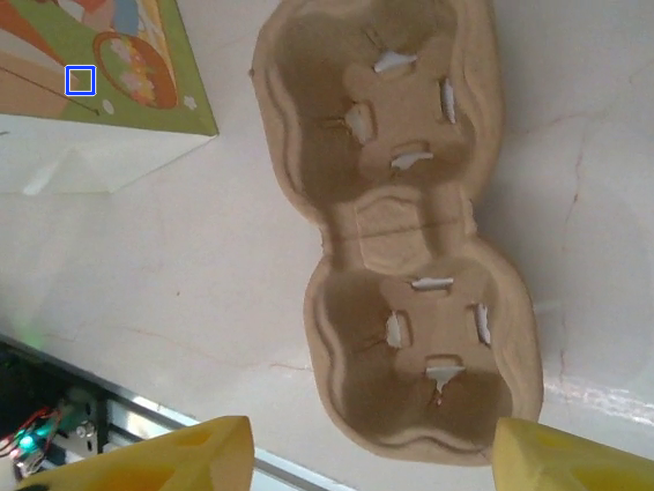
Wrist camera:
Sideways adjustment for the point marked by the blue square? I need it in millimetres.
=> left by 133 mm
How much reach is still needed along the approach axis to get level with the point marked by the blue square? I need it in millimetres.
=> 152 mm
